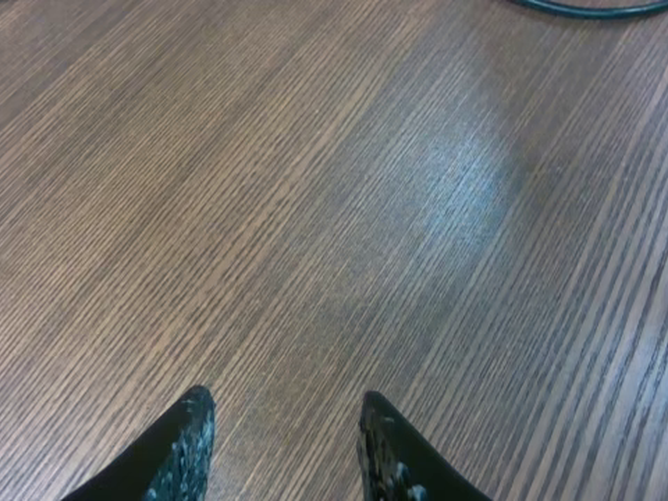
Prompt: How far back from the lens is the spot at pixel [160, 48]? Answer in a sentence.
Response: Looking through the camera, the spot at pixel [160, 48] is about 24.1 cm away.

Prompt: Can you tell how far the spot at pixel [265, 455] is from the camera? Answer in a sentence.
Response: The z-distance from the camera to the spot at pixel [265, 455] is 16.6 cm.

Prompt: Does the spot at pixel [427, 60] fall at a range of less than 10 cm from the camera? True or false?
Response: false

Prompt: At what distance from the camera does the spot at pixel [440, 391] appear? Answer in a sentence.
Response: The spot at pixel [440, 391] appears at a camera distance of 18.0 cm.

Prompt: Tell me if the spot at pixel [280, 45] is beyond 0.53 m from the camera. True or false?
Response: false

